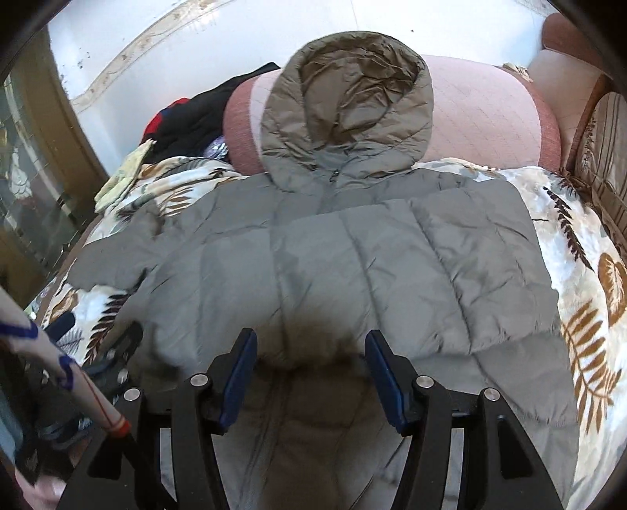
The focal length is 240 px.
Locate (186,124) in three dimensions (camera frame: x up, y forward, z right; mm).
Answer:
(411, 518, -346)

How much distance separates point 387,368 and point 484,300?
114 millimetres

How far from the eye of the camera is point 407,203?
0.727ft

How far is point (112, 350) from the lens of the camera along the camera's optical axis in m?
0.132

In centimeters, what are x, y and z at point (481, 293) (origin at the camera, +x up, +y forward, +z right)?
(-1.6, 14.4, 12.6)

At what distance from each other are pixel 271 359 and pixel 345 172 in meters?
0.247

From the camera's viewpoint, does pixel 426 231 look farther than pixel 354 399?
Yes

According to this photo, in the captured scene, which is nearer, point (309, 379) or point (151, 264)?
point (309, 379)

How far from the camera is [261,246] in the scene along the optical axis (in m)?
0.217

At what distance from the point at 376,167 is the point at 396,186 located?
3.8 centimetres

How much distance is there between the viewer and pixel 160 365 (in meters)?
0.165

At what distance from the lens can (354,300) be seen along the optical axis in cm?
16.4

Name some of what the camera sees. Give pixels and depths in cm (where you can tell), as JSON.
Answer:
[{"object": "bed", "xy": [588, 243]}, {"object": "pink bolster", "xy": [482, 118], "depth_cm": 27.5}]

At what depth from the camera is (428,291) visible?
160mm

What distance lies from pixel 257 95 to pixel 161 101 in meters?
0.578

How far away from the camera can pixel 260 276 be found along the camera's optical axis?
0.191 metres

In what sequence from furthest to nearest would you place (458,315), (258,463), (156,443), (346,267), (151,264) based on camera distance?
(151,264), (346,267), (458,315), (258,463), (156,443)

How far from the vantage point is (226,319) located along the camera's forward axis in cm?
16.8
